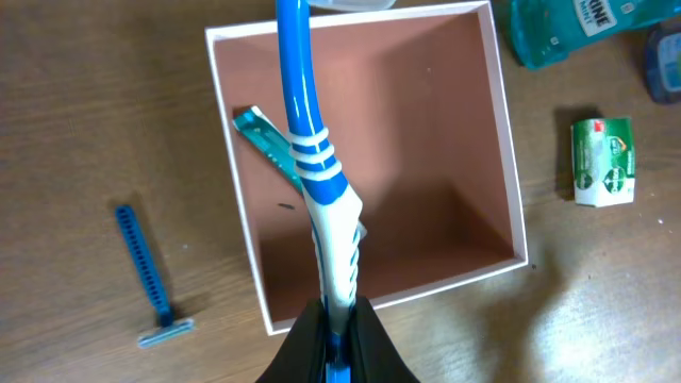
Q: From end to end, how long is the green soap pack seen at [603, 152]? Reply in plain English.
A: It's 0.086 m long.
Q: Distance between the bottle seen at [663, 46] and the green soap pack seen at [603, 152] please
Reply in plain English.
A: Approximately 0.147 m.
